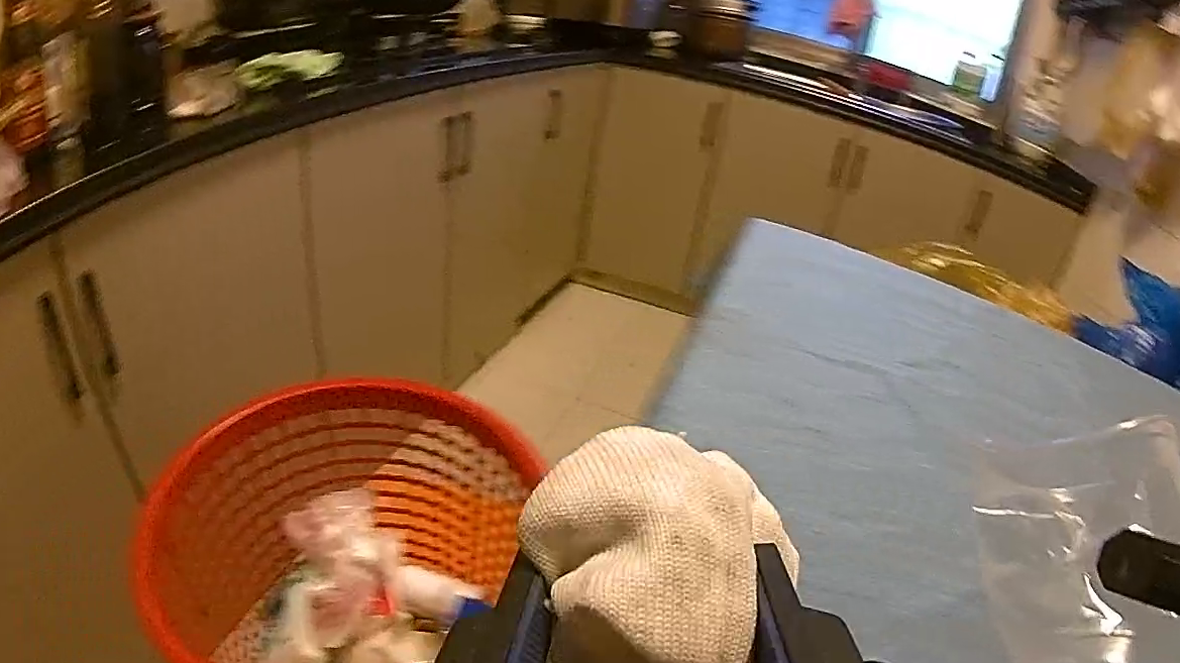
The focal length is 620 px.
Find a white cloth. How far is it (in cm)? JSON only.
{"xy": [644, 529], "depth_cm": 10.1}
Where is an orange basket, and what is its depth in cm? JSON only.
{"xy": [448, 474], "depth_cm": 33.9}
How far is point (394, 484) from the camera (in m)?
0.348
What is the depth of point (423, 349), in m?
1.236
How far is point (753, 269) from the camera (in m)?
0.556
